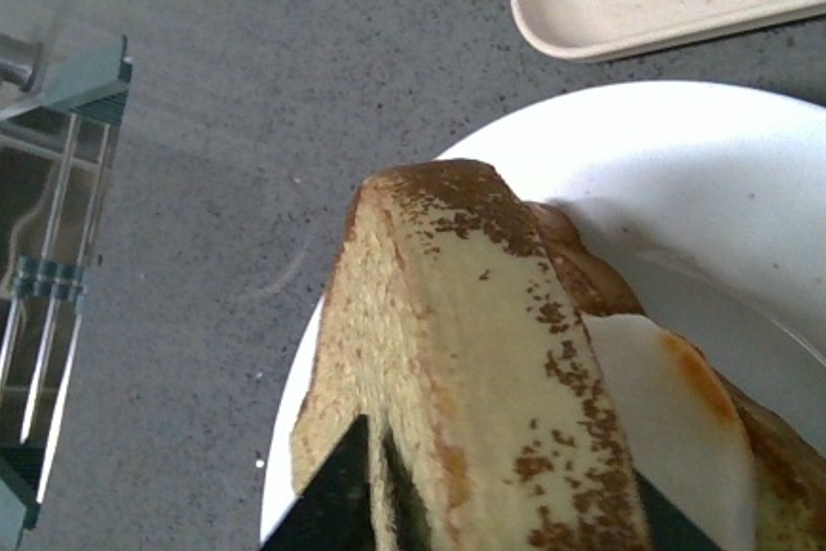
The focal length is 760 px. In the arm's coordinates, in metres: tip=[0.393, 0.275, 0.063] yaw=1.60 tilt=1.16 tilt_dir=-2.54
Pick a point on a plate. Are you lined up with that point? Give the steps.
Plate: pixel (777, 230)
Going straight down, the gripper lands at: (447, 433)
Gap right in the picture ≈ 0.018 m
Gap up in the picture ≈ 0.043 m
Picture right, in the arm's axes = (cos(yaw), sin(yaw)) = (cos(1.60), sin(1.60)) = (-0.029, 1.000)
Picture up, in the arm's axes = (-sin(yaw), cos(yaw)) = (-1.000, -0.029)
Move = gap right × picture right + gap up × picture up = 0.018 × (-0.029, 1.000) + 0.043 × (-1.000, -0.029) = (-0.044, 0.017) m
Target = tip + move = (0.393, 0.275) + (-0.044, 0.017) = (0.349, 0.292) m
Distance to move = √((-0.044)² + 0.017²) = 0.047 m
Lined up (within 0.02 m)? 0.047 ≥ 0.02, so no
